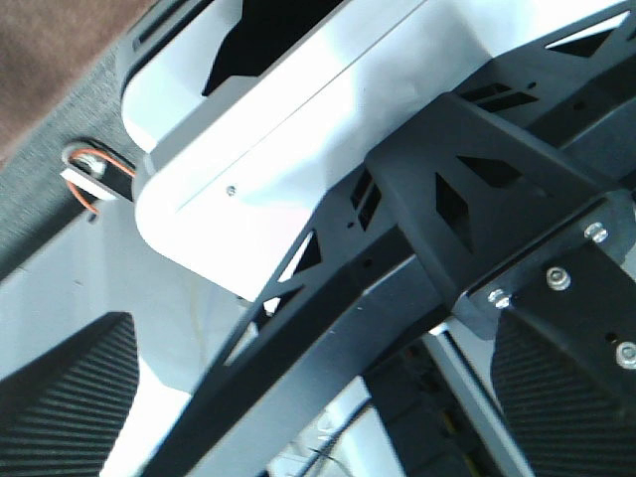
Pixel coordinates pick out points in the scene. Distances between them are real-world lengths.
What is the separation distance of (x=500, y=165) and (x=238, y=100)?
7.87 inches

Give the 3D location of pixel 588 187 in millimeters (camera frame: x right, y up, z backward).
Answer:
(121, 13, -219)

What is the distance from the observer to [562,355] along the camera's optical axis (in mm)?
94

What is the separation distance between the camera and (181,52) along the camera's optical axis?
1.728 ft

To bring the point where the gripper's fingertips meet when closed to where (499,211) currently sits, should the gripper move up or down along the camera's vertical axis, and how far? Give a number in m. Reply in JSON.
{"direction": "up", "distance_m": 0.035}

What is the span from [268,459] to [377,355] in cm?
11.0

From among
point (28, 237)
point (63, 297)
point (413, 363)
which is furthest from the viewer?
point (28, 237)

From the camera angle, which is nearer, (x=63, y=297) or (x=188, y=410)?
(x=188, y=410)

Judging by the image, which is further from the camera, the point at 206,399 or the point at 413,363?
the point at 413,363

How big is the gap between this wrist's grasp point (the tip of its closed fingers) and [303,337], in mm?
202

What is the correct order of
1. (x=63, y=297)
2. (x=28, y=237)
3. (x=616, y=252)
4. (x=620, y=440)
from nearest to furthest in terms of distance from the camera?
1. (x=620, y=440)
2. (x=616, y=252)
3. (x=63, y=297)
4. (x=28, y=237)

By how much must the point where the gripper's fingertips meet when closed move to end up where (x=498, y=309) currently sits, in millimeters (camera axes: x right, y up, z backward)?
(87, -13, -115)

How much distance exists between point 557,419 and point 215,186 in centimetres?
34.9

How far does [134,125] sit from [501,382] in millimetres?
538

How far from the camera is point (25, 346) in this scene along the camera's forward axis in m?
0.834

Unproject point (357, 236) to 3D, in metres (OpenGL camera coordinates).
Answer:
(0.029, -0.013, -0.345)

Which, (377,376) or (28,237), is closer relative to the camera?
(377,376)

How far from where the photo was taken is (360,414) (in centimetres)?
41.9

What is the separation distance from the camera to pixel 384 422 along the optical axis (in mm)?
346

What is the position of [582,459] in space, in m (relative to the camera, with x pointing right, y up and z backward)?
(0.047, -0.043, -0.087)

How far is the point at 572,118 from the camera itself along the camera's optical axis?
284 millimetres

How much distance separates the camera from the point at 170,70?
0.537 metres

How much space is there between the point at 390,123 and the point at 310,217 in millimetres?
103

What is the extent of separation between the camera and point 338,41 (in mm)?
355

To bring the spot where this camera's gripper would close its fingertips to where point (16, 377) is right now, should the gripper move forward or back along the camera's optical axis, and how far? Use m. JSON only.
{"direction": "back", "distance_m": 0.034}

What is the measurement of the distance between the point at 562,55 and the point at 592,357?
28.7 centimetres

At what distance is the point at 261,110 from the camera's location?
1.250 ft
